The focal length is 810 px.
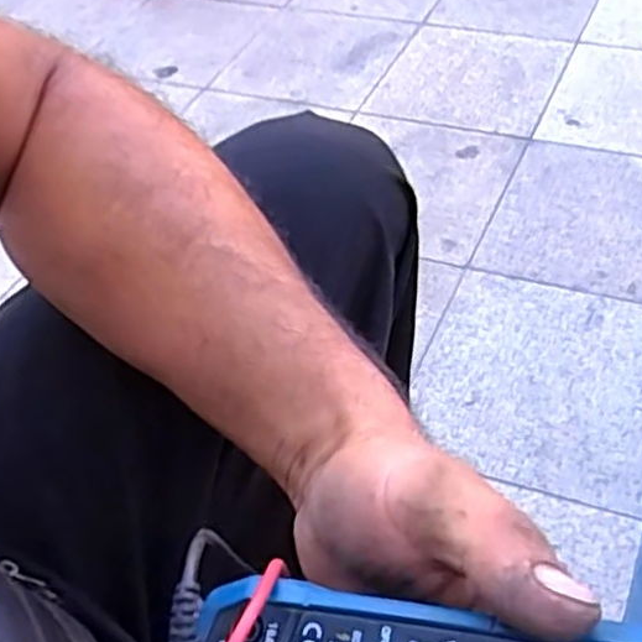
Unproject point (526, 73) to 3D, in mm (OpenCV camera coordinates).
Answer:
(358, -429, 1368)

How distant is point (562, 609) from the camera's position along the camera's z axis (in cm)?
17.0

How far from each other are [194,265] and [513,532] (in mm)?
181

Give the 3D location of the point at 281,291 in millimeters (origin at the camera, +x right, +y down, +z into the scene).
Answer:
(-14, -11, 315)

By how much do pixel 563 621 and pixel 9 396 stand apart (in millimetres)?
354

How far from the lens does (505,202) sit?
3.801ft

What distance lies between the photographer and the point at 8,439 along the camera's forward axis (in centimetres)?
44.9

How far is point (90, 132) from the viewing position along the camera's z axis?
1.135 ft

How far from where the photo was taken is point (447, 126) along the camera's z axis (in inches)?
51.52

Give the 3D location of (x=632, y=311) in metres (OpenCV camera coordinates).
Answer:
(0.397, -0.013, 0.980)

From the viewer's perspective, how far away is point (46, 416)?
44.8 centimetres

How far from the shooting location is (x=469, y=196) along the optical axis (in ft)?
3.90

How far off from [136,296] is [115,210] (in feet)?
0.12

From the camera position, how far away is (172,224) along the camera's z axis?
0.34 metres

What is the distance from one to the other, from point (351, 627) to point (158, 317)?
0.17 meters

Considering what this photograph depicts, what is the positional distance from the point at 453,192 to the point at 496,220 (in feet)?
0.34

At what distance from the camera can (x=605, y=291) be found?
1.01 metres
